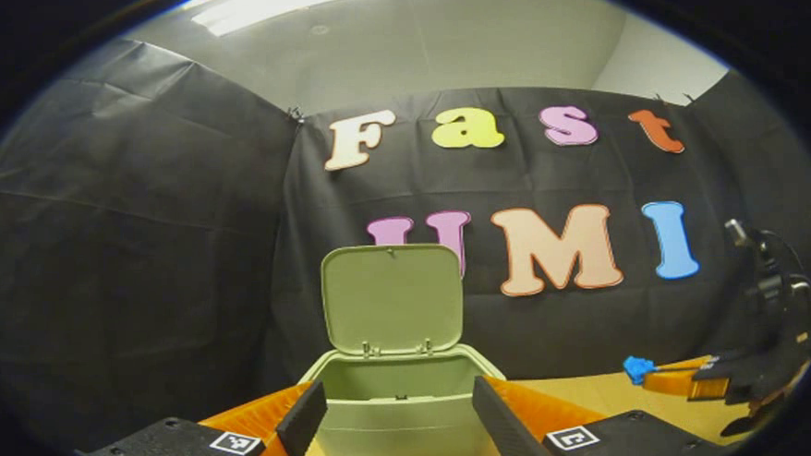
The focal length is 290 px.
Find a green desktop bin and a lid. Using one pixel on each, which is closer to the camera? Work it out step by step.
Green desktop bin: at (401, 433), depth ≈ 23.2 cm
Lid: at (393, 294), depth ≈ 40.2 cm
Depths: 23.2 < 40.2
Answer: green desktop bin
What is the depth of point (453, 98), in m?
0.843
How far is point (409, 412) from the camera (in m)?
0.228
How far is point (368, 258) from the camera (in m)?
0.393
